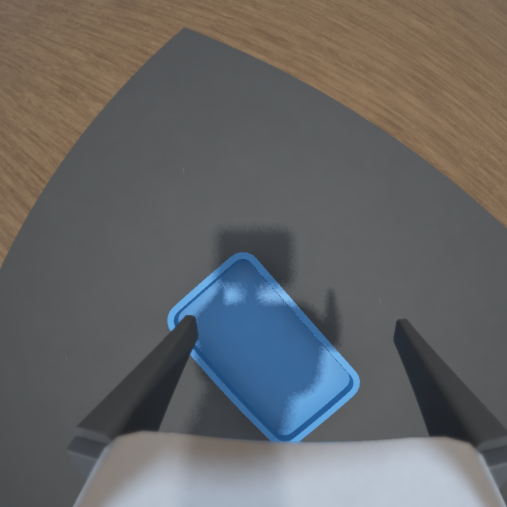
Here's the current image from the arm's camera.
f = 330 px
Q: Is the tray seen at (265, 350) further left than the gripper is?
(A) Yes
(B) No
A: (A) Yes
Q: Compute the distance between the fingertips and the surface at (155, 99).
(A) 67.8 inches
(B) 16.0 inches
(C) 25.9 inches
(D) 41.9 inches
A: (B) 16.0 inches
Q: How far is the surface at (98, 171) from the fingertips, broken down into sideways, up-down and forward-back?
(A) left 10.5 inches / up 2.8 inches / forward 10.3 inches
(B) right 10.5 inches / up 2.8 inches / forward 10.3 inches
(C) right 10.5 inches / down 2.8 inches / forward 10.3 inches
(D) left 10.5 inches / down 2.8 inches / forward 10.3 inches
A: (A) left 10.5 inches / up 2.8 inches / forward 10.3 inches
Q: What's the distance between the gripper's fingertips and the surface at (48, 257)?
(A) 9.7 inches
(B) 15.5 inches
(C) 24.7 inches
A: (B) 15.5 inches
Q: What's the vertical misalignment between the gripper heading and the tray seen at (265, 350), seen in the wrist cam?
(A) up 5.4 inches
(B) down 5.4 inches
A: (B) down 5.4 inches
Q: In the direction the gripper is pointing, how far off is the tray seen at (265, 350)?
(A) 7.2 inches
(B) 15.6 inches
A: (A) 7.2 inches
